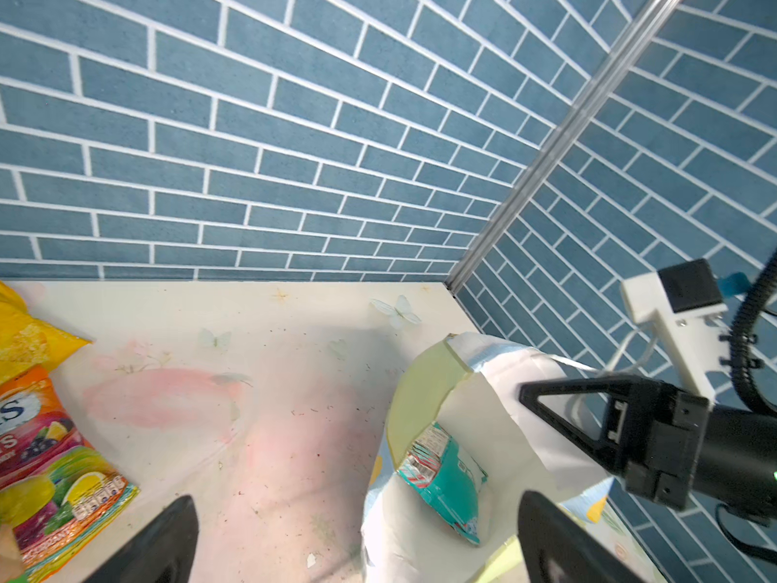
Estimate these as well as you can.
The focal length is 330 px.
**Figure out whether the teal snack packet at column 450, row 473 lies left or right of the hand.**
right

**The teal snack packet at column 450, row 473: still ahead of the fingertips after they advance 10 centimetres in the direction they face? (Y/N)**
Y

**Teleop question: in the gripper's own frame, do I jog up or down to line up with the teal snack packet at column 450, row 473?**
down

